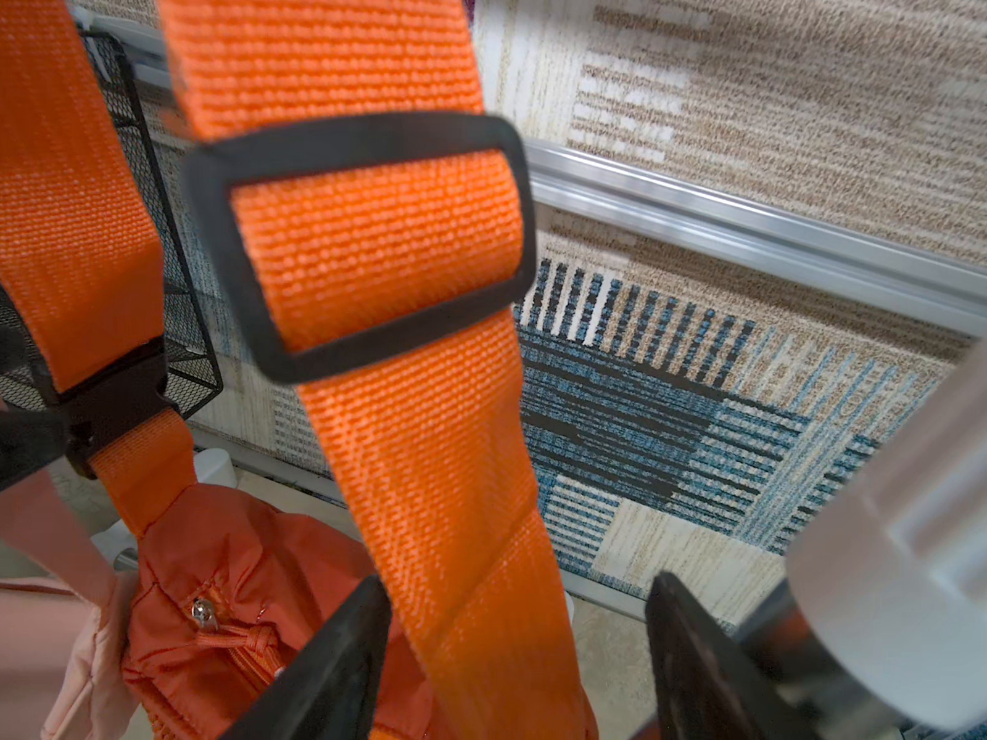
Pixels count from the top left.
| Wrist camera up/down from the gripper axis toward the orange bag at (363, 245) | up |
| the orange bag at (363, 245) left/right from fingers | 2.1 cm left |
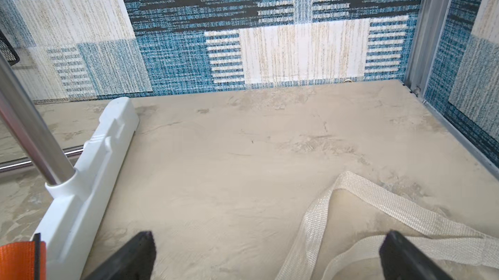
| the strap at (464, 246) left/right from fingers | 16.8 cm right |
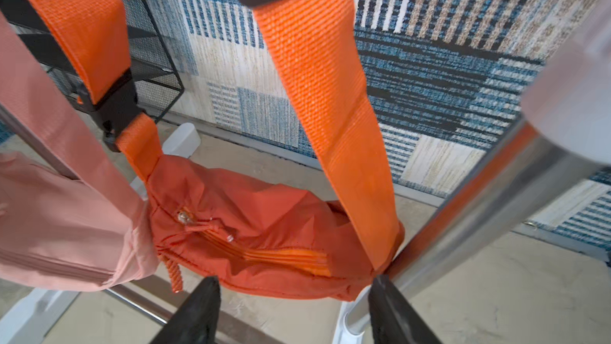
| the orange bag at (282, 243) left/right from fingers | 1.3 cm left |
